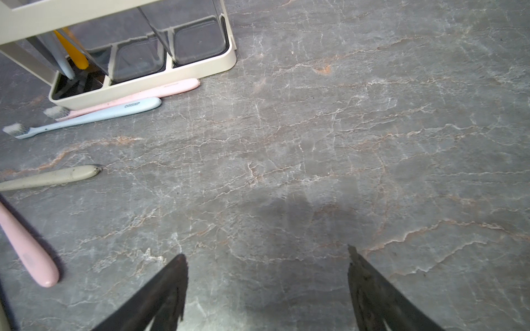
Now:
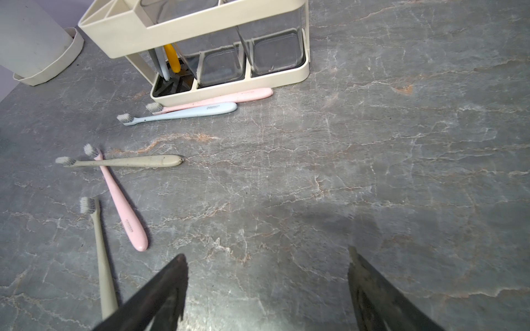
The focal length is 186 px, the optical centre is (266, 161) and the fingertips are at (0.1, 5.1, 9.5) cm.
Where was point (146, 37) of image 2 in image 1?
[19, 23]
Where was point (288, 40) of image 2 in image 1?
[210, 27]
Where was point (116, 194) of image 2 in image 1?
[10, 224]
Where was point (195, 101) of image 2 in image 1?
[110, 101]
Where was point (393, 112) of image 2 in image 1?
[315, 91]
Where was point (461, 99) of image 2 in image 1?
[369, 74]
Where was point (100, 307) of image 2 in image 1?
out of view
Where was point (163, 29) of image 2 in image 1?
[39, 12]
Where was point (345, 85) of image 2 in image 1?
[271, 69]
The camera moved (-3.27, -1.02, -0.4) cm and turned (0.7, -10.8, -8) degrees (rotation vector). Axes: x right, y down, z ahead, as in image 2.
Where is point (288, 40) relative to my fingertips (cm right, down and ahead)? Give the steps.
Match in image 1: (210, 27)
Lens distortion: small, but non-square pixels can throw off triangulation
Estimated depth ≈ 24.4 cm
Right of the camera ≈ 3.0 cm
Down from the camera ≈ -14.8 cm
Offset = (right, down, depth) - fingertips = (3.0, -14.8, 24.4) - (0.1, 5.1, 9.5) = (2.9, -19.9, 14.9) cm
Would the fingertips close on that exact spot? no
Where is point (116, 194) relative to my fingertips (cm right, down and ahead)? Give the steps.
Match in image 1: (10, 224)
Lens distortion: small
Corrected for the turn = (10, 224) rotated by (-0.7, 10.8, 8) degrees = (86, 187)
Disparity in x = 86 - 116 = -30 px
Pixels from centre = 86 - 266 = -180 px
Depth = (focal length · move right - pixels from centre · move ahead) / disparity = (186 · (-3.27) - (-180) · (-0.4)) / (-30) = (-608.22 - 72) / (-30) = -680.22 / (-30) = 22.7 cm
Right of the camera ≈ -18.3 cm
Down from the camera ≈ 3.8 cm
Offset = (right, down, depth) - fingertips = (-18.3, 3.8, 22.7) - (0.1, 5.1, 9.5) = (-18.4, -1.3, 13.2) cm
Would the fingertips close on that exact spot? no
